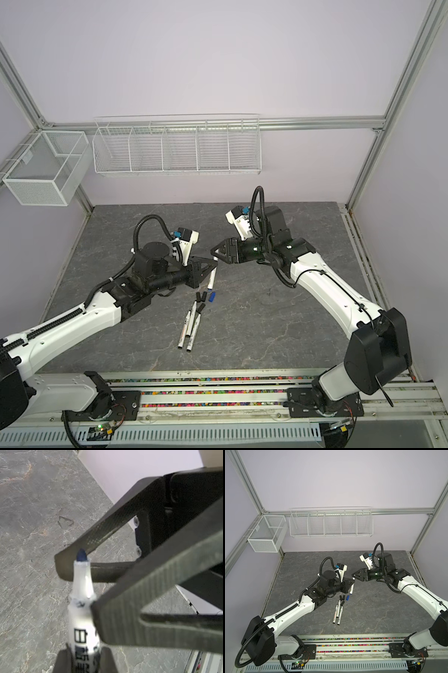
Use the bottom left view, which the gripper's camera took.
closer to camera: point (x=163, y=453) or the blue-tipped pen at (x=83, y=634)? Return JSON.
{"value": "blue-tipped pen at (x=83, y=634)"}

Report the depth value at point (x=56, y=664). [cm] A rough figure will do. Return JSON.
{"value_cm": 8}

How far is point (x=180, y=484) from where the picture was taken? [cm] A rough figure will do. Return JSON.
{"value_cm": 12}

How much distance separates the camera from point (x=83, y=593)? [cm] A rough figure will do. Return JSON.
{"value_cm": 9}

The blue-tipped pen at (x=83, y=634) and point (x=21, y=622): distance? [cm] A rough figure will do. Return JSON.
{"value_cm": 26}

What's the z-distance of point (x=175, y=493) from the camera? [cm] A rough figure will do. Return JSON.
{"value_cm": 13}

